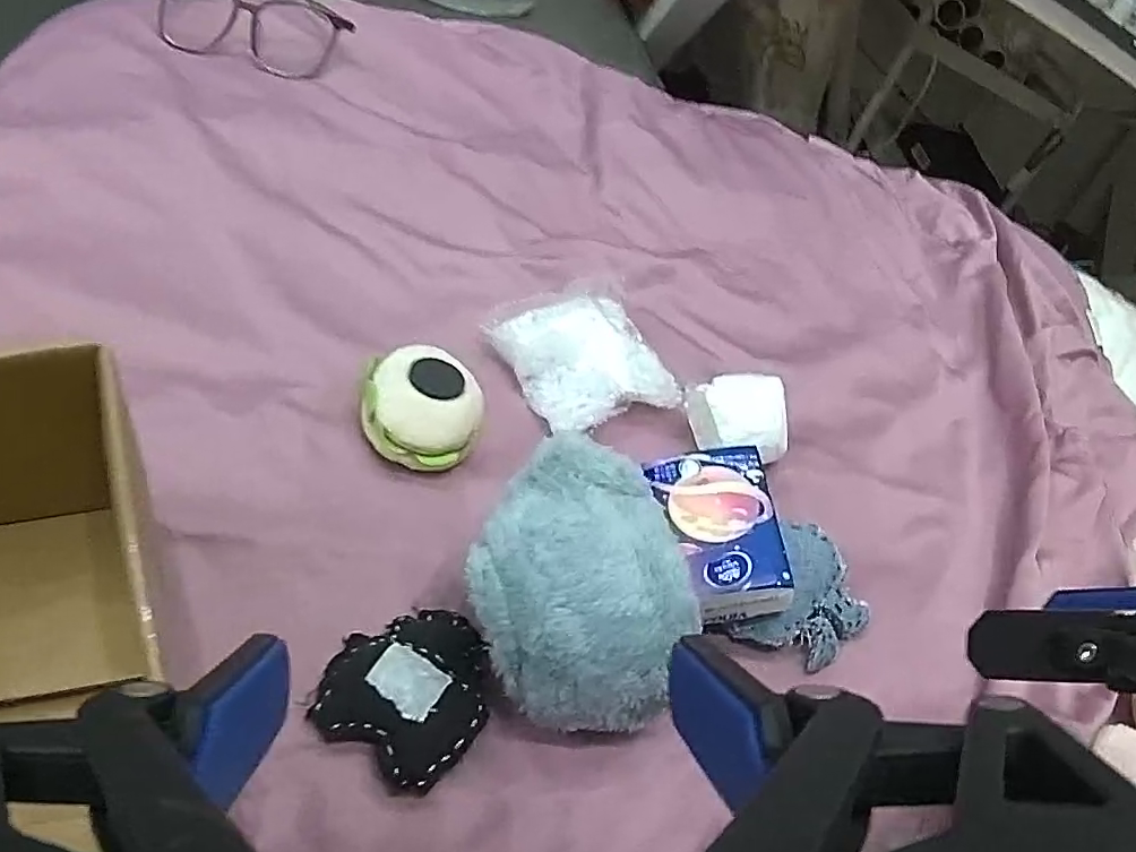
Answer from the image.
Question: 2 in wide hole, the blue-grey plush seen at (576, 570) pass or not
Answer: Nope.

Question: What's the real length of the blue-grey plush seen at (576, 570), longest dimension? Tell me briefly.
Answer: Around 4.0 in long.

Question: Say the depth of the blue tissue pack seen at (714, 498). Tell me briefly.
Answer: Roughly 13.3 in.

Question: Next, the distance between the pink bedspread seen at (211, 217) and the blue-grey plush seen at (576, 570). Tell me briefly.
Answer: That's roughly 10.9 in.

